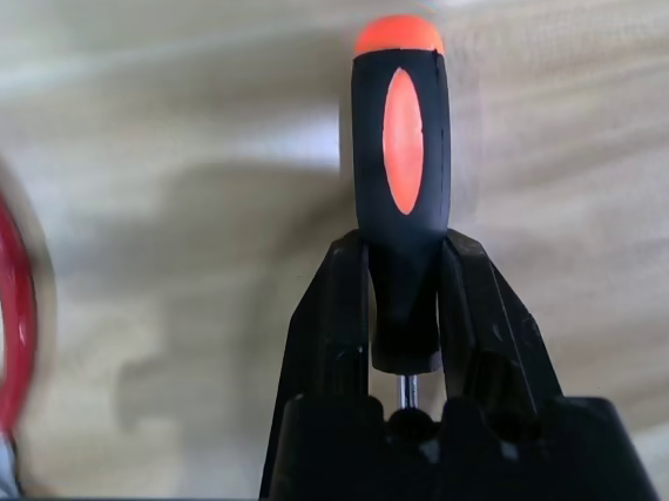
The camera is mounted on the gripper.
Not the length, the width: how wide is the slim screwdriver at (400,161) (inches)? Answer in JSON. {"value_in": 0.9}
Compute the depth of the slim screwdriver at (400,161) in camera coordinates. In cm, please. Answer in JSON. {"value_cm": 10.4}
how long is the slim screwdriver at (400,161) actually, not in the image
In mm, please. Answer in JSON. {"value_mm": 85}
